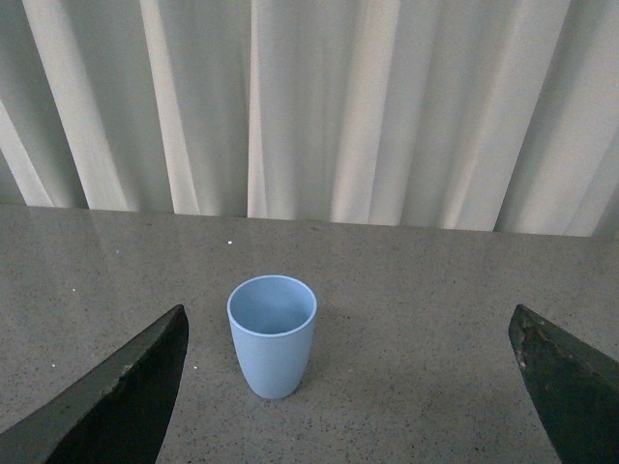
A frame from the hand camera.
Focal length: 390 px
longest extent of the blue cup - 12 centimetres
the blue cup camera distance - 40 centimetres
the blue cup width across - 7 centimetres
